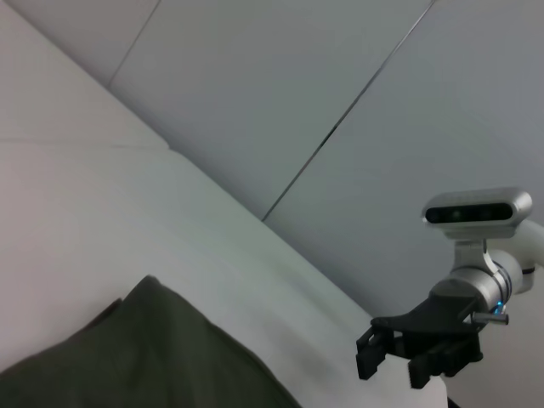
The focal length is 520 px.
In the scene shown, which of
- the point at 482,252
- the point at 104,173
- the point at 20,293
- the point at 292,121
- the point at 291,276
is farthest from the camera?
the point at 292,121

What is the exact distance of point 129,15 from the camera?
93.8 centimetres

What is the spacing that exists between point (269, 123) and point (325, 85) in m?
0.11

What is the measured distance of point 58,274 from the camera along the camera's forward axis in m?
0.41

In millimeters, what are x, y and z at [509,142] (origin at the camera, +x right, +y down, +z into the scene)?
(366, -98, 786)

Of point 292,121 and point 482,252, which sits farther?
point 292,121

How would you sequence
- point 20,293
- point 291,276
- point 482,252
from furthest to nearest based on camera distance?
point 291,276
point 482,252
point 20,293

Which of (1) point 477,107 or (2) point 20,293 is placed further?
(1) point 477,107

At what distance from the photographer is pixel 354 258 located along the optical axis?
883mm

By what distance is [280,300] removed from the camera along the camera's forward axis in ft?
2.13

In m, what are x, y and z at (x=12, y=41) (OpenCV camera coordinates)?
(-0.405, -0.266, 0.834)

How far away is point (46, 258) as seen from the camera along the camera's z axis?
420mm

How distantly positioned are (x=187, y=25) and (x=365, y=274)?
20.80 inches

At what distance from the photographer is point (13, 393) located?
294mm

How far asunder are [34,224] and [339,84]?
1.816 ft

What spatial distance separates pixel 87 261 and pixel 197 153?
19.93 inches

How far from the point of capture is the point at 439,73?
31.54 inches

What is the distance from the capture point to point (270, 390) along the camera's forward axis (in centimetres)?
43.8

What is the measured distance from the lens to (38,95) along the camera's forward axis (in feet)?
2.33

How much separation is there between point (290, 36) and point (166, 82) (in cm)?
24.0

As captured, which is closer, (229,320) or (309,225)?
(229,320)

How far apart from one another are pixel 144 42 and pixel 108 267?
59.2cm

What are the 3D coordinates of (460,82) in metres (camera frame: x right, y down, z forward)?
(0.295, -0.190, 0.794)
